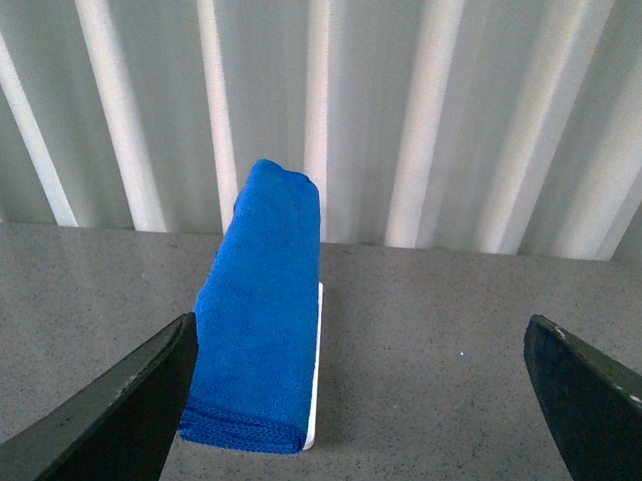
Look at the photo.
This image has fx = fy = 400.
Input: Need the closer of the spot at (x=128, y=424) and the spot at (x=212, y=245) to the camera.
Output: the spot at (x=128, y=424)
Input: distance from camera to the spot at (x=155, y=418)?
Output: Roughly 8.0 cm from the viewpoint.
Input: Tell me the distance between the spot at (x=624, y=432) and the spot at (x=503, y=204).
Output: Best guess: 62.9 cm.
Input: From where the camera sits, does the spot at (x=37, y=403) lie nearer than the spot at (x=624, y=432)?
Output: no
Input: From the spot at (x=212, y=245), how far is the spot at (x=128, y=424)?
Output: About 61.4 cm apart.
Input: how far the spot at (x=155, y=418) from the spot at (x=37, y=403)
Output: Estimated: 42.1 cm.
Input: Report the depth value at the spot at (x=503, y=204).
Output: 64.4 cm from the camera.
